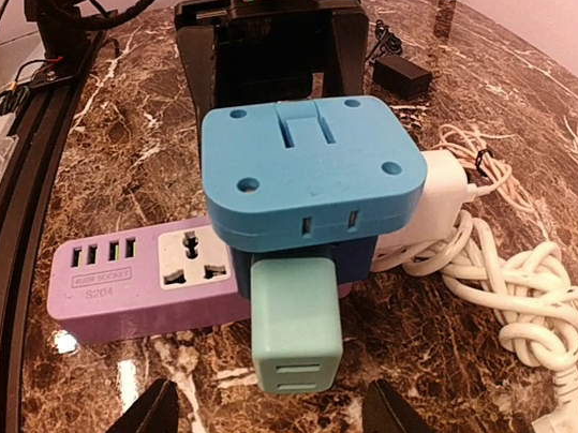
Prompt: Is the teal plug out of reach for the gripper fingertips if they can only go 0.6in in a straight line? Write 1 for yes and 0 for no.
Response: 1

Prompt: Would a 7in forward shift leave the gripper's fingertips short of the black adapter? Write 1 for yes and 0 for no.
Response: 1

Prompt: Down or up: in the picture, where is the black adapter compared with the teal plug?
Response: up

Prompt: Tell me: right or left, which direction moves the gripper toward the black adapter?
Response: right

